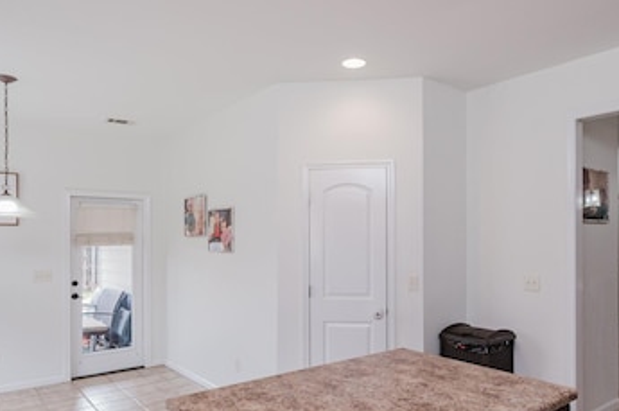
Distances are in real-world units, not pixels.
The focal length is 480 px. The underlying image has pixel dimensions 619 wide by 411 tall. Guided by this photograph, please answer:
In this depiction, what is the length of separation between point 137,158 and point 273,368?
3252 mm

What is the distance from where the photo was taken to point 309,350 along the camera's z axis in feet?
12.0

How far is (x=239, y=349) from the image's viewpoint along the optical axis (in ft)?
14.1

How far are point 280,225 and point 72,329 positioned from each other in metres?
3.05

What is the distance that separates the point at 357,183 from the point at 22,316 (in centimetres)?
380

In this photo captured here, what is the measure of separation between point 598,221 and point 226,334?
3395mm

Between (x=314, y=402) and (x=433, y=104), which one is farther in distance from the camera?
(x=433, y=104)

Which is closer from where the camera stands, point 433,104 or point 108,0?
point 108,0

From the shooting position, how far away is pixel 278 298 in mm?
3770

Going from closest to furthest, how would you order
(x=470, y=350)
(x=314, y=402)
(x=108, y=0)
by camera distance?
(x=314, y=402) < (x=108, y=0) < (x=470, y=350)

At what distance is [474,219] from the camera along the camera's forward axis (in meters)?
3.87

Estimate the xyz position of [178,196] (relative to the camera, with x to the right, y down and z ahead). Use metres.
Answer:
(-1.49, -0.07, 5.65)

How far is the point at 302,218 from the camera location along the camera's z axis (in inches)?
149

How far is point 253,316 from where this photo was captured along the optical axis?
4.11 meters

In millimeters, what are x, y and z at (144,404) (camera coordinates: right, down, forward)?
(-1531, 1869, 4360)

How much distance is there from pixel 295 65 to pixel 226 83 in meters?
0.71

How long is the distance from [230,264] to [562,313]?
2838 millimetres

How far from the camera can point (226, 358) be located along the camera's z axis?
4.48m

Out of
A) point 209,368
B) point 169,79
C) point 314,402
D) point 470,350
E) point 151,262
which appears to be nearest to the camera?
point 314,402

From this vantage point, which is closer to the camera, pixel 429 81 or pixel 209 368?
pixel 429 81

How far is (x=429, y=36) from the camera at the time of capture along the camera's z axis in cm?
301

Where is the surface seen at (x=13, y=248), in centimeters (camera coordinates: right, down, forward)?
(-299, 47, 503)

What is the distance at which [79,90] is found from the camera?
13.6 ft
